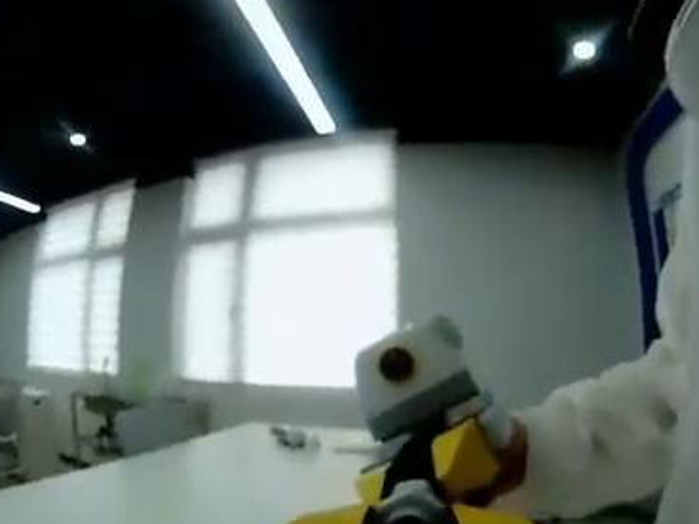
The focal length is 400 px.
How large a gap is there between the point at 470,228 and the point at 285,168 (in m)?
1.307

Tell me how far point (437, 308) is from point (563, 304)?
0.751m

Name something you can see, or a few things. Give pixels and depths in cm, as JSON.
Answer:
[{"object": "gland", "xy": [413, 519], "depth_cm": 9.4}]

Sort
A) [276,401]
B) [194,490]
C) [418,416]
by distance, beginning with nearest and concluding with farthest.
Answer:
[418,416], [194,490], [276,401]

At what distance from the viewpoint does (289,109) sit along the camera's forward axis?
2.590 m

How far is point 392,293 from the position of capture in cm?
238.4

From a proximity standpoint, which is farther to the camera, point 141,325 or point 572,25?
point 141,325

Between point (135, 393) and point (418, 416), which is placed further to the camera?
point (135, 393)

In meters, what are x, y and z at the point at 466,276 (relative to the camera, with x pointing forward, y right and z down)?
(2.266, 0.676, 0.075)

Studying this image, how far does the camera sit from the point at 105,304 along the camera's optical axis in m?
2.893

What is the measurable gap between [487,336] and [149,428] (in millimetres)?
1815

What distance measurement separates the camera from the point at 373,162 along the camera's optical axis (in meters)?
2.579

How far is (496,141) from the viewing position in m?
2.395

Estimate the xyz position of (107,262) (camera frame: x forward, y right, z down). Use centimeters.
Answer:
(296.3, -205.9, -7.1)

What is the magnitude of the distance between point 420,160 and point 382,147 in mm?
279

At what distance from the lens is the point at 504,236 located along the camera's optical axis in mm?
2259

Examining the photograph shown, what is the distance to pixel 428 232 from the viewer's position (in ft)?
7.784

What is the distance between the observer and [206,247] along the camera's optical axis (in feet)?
9.028
